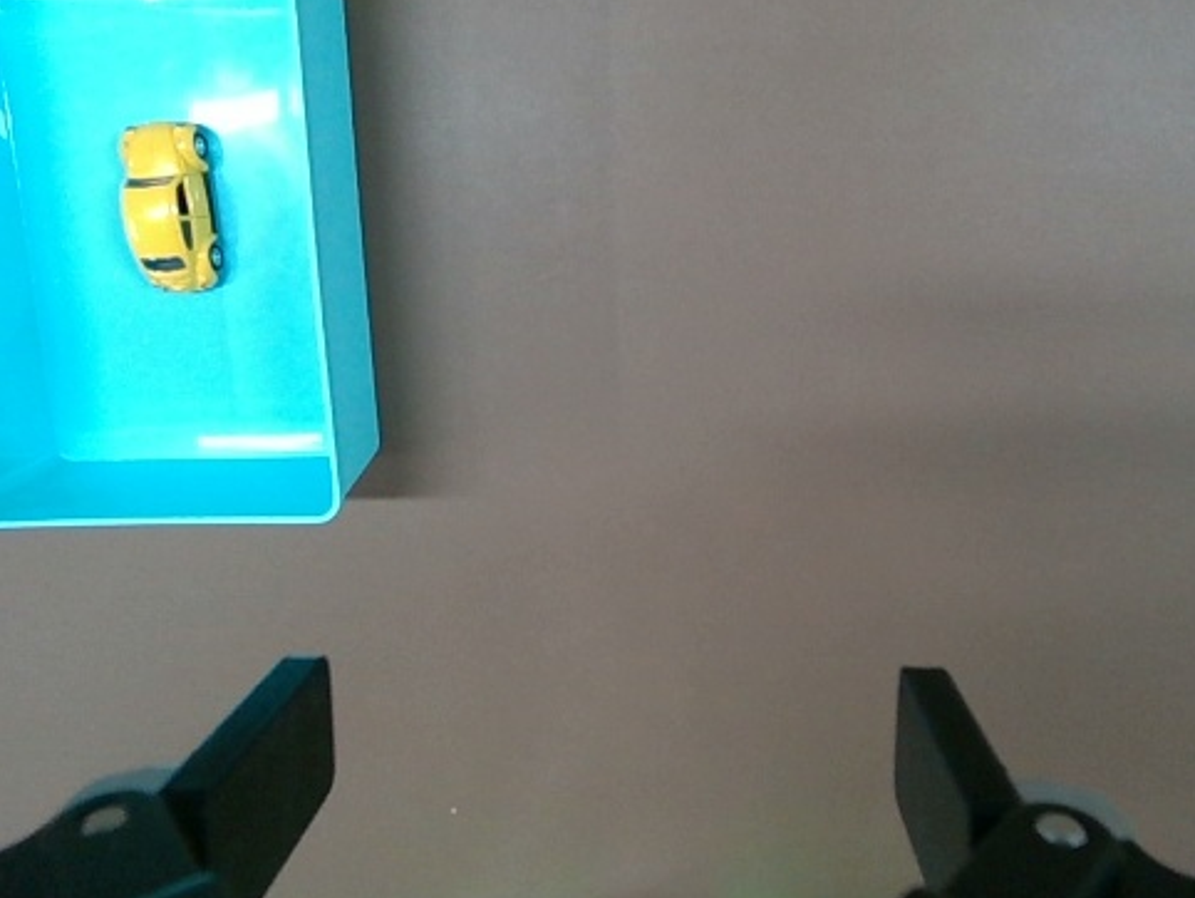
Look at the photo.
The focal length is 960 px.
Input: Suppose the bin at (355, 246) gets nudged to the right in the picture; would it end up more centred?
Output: yes
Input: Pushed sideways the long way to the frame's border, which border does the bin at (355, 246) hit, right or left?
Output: right
